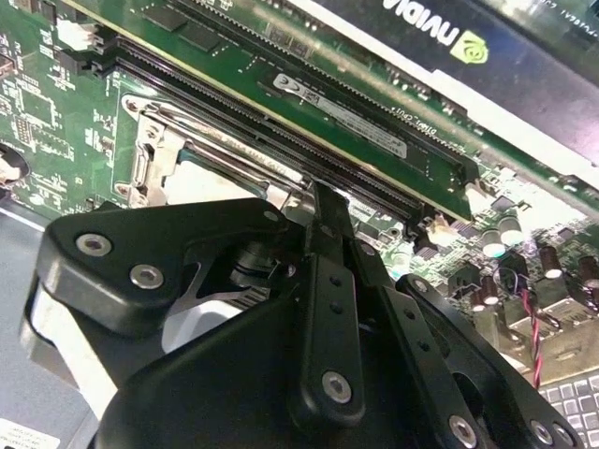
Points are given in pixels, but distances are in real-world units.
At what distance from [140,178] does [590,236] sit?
0.196m

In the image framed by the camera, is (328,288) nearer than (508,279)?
Yes

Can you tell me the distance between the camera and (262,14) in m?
0.120

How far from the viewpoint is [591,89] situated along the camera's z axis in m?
0.049

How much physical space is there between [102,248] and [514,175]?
13.6 cm

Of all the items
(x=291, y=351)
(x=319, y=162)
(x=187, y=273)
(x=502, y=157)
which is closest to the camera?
(x=291, y=351)

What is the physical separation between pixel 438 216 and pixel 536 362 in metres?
0.072

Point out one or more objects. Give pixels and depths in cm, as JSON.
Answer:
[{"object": "graphics card", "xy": [440, 56], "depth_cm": 5.0}]

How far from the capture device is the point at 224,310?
252 mm

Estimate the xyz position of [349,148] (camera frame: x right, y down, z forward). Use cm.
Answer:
(1.5, -2.2, 11.0)

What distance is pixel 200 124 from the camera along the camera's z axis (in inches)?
6.06

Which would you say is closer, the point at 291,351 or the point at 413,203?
the point at 291,351

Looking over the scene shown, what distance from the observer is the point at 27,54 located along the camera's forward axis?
0.153 metres

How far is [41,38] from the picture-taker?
14.6 cm

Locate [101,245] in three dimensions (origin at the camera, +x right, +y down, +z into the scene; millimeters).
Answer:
(-39, 5, 74)

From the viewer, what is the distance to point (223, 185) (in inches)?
6.53

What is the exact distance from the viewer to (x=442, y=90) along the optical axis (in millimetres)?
53

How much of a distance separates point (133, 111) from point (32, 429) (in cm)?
15.8
